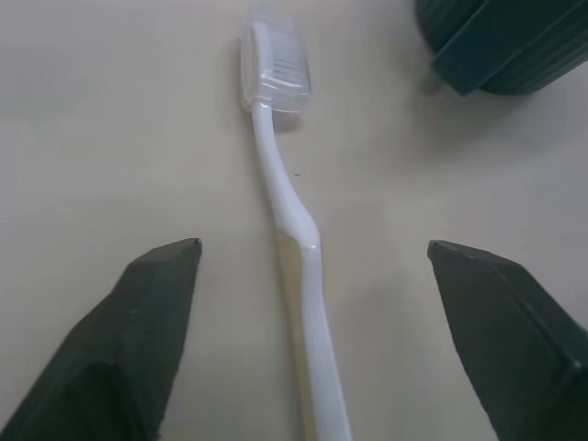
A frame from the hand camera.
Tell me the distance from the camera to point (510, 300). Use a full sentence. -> Point (510, 300) lies at roughly 6.6 cm from the camera.
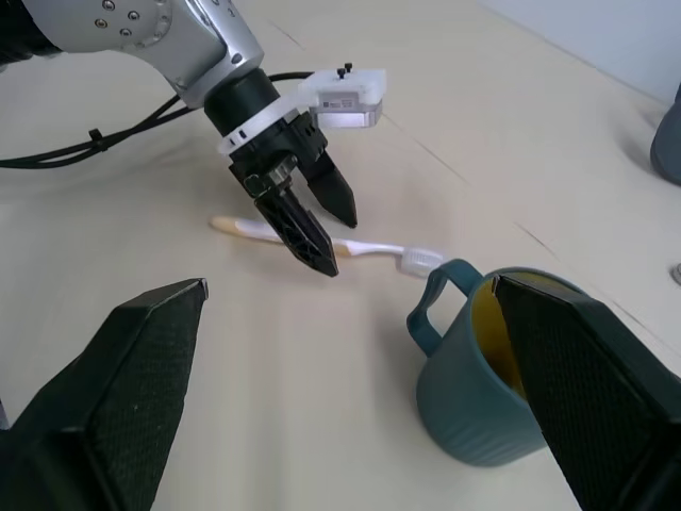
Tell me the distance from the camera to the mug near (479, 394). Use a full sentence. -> The mug near (479, 394) lies at roughly 18.3 cm from the camera.
